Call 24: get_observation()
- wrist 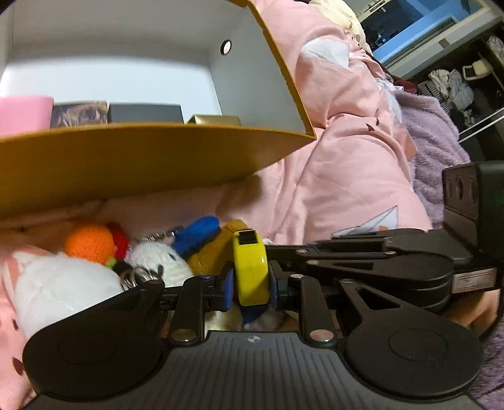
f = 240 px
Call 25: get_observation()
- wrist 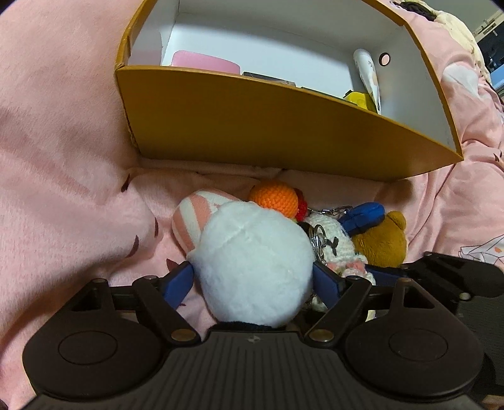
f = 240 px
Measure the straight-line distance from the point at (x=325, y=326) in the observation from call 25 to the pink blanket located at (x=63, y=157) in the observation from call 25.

140 mm

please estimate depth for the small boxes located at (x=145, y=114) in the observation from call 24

The depth is 188 mm.

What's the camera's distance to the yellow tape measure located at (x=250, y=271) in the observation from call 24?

The camera is 133 mm from the yellow tape measure located at (x=250, y=271) in the observation from call 24.

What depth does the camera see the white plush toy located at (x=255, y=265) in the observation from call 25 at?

Estimated at 113 mm.

